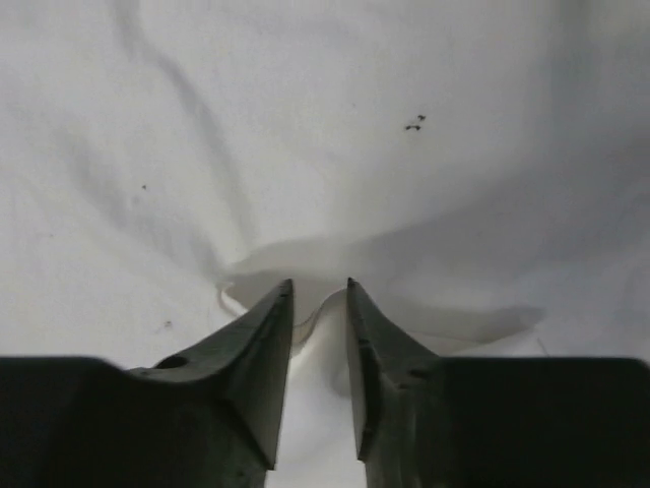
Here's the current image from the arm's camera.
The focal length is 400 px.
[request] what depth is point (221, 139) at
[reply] 0.186 meters.
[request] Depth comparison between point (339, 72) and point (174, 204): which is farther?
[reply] Point (174, 204).
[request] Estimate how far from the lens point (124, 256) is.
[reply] 0.209 meters.
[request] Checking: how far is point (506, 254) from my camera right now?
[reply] 0.174 meters.
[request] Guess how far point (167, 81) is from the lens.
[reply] 0.183 meters.
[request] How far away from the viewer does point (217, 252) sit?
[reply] 0.199 meters.
